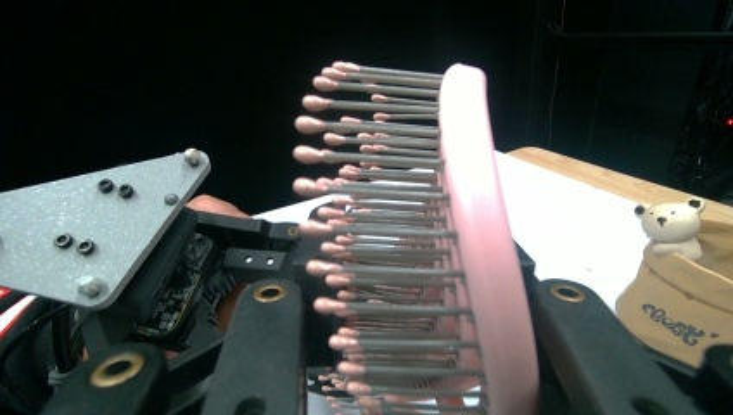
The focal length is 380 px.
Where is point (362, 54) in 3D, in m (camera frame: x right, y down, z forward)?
(-0.008, -0.474, 1.149)

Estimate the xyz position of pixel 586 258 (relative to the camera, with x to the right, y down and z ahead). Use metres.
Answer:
(0.207, 0.046, 0.347)

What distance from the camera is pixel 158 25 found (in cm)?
87.2

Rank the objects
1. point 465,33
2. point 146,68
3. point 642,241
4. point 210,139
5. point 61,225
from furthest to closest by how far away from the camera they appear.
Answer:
point 465,33, point 210,139, point 146,68, point 642,241, point 61,225

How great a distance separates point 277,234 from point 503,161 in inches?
18.12

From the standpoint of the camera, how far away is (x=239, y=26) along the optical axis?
0.96 meters

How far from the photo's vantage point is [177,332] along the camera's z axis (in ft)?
0.50

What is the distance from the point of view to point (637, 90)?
128.3 cm

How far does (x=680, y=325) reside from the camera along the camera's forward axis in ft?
0.74

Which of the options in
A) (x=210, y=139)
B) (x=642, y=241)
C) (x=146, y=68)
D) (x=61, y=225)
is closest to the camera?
(x=61, y=225)

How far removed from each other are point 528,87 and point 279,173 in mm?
907

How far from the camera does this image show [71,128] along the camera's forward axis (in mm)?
853

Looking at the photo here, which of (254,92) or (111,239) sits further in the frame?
(254,92)

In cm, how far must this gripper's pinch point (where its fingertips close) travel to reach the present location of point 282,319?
5.4

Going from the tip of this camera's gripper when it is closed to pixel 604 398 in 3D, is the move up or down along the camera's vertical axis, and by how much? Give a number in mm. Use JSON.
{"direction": "down", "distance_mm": 17}

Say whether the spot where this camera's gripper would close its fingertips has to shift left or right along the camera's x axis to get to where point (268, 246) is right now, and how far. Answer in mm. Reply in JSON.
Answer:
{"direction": "left", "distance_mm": 56}

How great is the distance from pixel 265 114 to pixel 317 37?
26.6 cm

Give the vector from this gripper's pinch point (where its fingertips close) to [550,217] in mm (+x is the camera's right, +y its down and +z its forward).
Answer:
(197, 1, 303)

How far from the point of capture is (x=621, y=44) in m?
1.06

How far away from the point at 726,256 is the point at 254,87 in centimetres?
102.9

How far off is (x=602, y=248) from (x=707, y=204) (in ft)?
0.63

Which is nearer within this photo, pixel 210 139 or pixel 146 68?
pixel 146 68

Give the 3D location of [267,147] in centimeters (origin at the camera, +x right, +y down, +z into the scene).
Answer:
(-29.1, -18.2, 111.9)

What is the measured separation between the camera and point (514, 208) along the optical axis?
44.2 centimetres

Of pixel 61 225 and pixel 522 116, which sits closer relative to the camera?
pixel 61 225

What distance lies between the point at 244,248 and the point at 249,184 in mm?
989

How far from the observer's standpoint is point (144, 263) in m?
0.14
